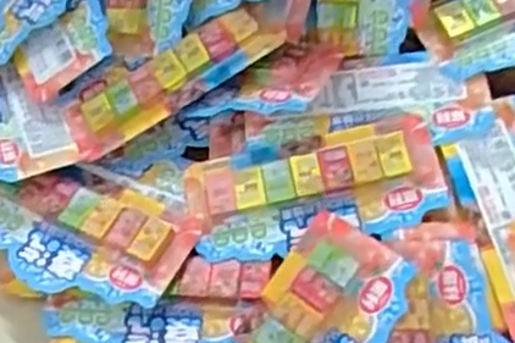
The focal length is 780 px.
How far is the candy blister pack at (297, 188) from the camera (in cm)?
45.7
